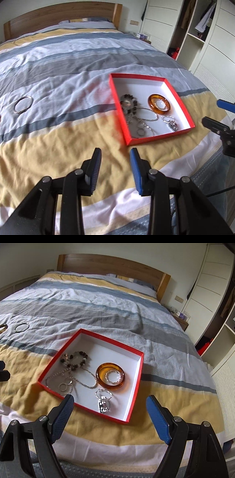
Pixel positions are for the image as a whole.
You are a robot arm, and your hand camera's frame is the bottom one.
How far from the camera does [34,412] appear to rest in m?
0.164

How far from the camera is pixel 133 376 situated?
0.302 metres

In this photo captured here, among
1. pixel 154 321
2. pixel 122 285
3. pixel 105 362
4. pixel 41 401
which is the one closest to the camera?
pixel 41 401

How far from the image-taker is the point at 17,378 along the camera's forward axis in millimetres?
188

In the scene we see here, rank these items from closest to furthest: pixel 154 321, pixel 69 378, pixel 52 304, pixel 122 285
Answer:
pixel 69 378 → pixel 52 304 → pixel 154 321 → pixel 122 285

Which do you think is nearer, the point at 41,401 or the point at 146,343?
the point at 41,401

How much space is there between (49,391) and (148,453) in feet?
0.799

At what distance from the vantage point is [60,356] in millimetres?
254

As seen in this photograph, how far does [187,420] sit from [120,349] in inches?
11.54

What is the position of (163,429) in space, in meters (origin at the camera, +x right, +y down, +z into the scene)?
(0.036, 0.051, 0.067)

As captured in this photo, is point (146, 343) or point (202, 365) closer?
point (146, 343)

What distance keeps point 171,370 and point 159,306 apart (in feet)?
3.102

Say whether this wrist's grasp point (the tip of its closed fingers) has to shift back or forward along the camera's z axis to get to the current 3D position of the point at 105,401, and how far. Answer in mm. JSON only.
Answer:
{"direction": "forward", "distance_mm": 98}

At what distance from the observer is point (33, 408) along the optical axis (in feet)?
0.553

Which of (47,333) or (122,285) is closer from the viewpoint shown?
(47,333)

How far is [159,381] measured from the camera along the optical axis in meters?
0.307

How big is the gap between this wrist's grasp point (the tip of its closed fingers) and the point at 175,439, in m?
0.089

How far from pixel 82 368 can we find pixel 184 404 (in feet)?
1.023

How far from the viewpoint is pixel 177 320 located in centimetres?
147.9

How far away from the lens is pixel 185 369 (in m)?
0.378

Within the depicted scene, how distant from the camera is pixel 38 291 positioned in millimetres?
658

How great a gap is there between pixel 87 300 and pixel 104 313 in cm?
22.2

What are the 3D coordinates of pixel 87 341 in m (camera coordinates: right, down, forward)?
(-0.093, -0.059, 0.338)

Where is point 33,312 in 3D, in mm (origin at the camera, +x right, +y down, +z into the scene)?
(-406, -245, 393)

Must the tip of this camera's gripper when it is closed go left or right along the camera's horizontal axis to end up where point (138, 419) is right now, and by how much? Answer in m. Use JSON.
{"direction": "right", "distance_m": 0.055}

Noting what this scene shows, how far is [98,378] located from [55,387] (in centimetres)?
10.4

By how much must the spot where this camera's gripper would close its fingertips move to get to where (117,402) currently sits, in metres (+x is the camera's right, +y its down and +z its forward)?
(0.008, 0.053, 0.115)
